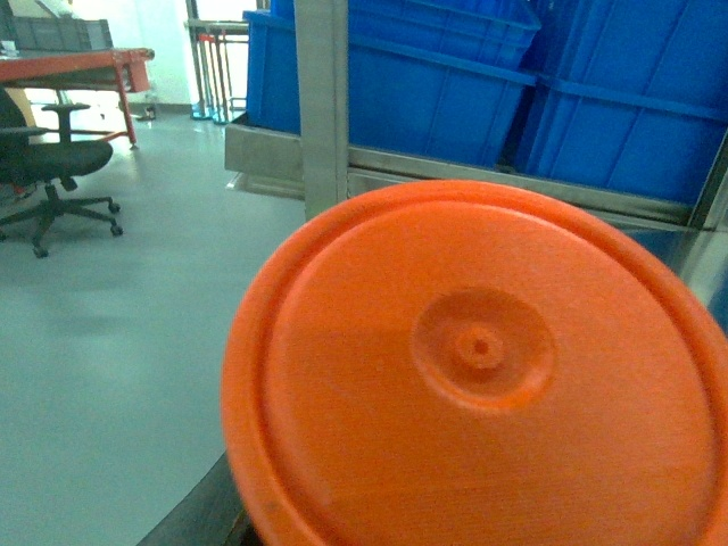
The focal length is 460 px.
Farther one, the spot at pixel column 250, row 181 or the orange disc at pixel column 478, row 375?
spot at pixel column 250, row 181
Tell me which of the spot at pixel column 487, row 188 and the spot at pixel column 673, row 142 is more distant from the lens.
spot at pixel column 673, row 142
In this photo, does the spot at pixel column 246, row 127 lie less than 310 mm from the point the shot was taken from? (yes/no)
No.
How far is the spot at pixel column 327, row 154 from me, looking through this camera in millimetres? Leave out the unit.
660
